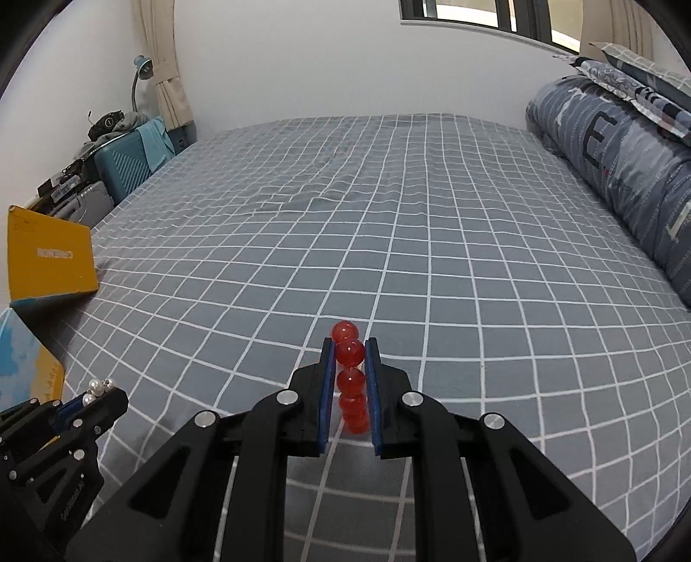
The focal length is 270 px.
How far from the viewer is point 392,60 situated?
2.210 feet

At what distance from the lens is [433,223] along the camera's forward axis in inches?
14.74

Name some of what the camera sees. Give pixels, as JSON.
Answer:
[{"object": "teal suitcase", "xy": [125, 169]}, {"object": "red bead bracelet", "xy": [350, 352]}]

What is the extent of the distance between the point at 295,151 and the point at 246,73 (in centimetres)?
53.0

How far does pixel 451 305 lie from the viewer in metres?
0.244

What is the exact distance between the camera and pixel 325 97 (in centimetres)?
81.0

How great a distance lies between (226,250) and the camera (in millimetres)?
353

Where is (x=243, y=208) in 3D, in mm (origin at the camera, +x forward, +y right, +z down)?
(463, -208, -140)

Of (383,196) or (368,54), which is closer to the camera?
(383,196)

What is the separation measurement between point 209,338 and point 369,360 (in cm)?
19.3

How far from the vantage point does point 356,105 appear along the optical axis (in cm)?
81.3

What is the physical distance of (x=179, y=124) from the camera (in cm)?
83.1

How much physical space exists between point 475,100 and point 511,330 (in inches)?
35.02

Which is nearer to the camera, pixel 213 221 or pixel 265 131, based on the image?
pixel 213 221

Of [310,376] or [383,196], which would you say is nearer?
[310,376]

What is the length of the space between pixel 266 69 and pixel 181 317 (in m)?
1.002

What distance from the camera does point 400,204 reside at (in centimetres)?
42.7

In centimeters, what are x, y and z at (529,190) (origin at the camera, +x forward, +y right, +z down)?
(46.0, 38.3, -19.8)
